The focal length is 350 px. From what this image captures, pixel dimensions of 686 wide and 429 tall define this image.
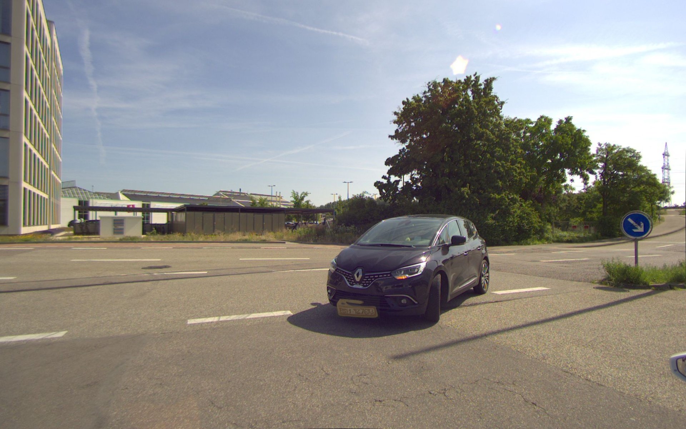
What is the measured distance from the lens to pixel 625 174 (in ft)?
117

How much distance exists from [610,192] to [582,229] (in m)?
8.22

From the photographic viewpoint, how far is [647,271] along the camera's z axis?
27.7 feet

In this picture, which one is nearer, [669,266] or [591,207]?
[669,266]

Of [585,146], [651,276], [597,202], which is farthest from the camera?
[597,202]

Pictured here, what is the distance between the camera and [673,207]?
6634cm

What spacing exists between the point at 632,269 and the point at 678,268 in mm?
1281

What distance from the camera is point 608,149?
120 feet

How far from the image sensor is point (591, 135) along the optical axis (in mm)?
39710

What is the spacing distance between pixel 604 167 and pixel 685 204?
5399 cm

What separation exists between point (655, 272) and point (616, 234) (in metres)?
27.8

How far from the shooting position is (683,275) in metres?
8.31

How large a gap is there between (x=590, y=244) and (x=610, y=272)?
1050cm

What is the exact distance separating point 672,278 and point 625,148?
120 ft

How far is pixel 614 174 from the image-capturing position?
37298mm

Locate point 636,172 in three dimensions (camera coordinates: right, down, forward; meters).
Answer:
(29.18, -4.33, 35.32)

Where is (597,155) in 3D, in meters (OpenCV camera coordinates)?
(27.89, -6.53, 38.88)

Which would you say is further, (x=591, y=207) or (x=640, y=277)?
(x=591, y=207)

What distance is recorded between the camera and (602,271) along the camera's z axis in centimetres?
816

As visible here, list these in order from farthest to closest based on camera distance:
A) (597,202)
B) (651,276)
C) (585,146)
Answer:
(597,202) → (585,146) → (651,276)

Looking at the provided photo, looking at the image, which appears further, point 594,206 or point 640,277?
point 594,206

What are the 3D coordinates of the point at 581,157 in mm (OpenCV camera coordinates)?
(24895, -5982, 37064)

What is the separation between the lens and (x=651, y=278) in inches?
329
